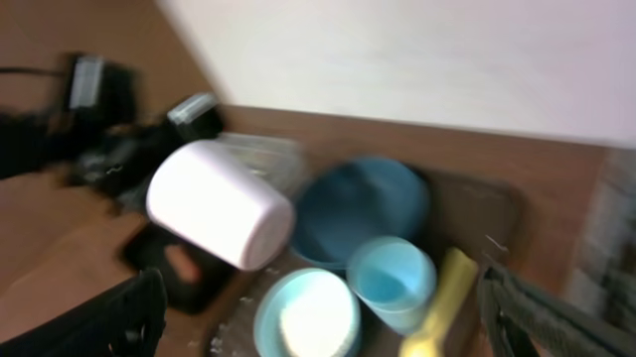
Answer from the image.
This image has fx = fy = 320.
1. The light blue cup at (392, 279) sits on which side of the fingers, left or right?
right
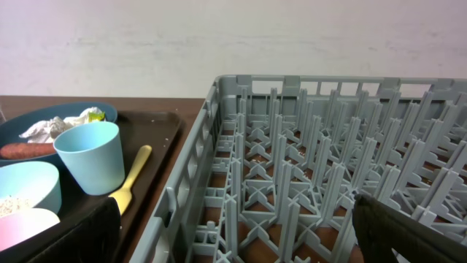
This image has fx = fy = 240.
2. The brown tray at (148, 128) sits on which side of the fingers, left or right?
left
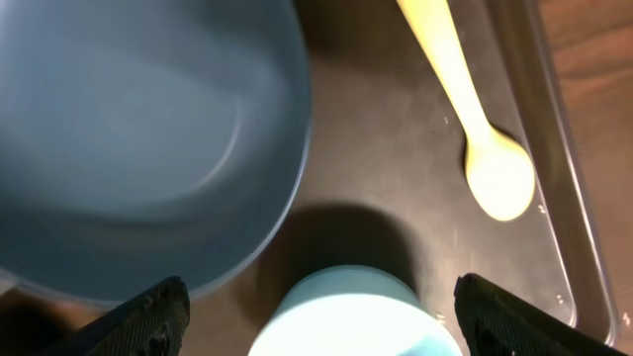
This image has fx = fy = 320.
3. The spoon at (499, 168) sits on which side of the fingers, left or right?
right
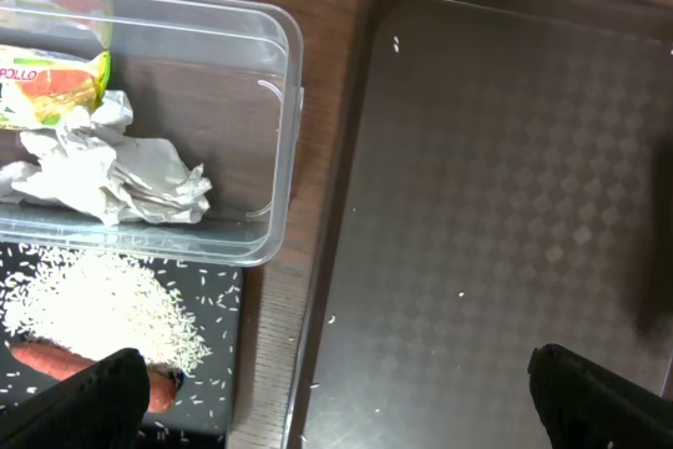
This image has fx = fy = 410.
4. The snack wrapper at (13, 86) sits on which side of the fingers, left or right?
left
